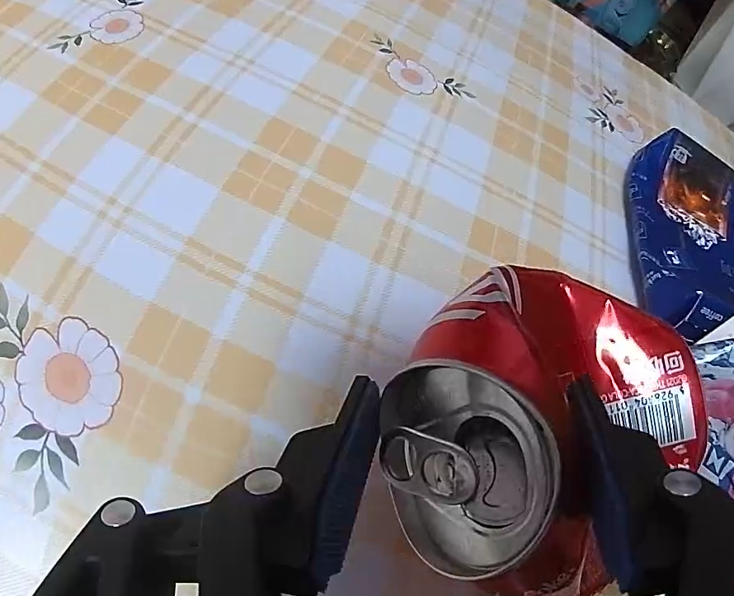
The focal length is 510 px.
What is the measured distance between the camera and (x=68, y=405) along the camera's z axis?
0.468 feet

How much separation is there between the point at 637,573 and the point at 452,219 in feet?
0.60

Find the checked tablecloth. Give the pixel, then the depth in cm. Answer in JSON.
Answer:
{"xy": [185, 137], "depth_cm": 20.0}

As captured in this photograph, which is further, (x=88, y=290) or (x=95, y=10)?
(x=95, y=10)

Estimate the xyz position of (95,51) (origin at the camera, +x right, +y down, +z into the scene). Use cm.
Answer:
(-14.0, -11.4, 20.3)

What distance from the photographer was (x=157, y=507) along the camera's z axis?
0.457 ft

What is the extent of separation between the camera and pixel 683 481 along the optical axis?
68 millimetres

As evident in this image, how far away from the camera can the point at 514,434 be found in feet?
0.35

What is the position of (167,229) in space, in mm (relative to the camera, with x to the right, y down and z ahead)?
(-76, -24, 181)

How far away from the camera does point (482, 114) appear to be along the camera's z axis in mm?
270

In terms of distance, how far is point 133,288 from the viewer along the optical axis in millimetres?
167

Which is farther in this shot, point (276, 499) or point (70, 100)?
point (70, 100)

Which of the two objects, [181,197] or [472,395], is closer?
[472,395]

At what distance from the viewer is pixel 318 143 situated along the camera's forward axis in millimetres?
221

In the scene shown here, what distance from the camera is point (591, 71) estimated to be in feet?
1.14

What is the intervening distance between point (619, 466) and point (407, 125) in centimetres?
20.6

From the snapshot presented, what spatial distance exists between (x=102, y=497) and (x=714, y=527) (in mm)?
157

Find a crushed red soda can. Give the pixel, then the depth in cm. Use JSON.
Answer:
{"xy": [540, 417], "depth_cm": 10.1}

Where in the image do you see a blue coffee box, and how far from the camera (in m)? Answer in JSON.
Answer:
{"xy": [701, 219], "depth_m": 0.272}

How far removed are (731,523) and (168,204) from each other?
0.20 meters
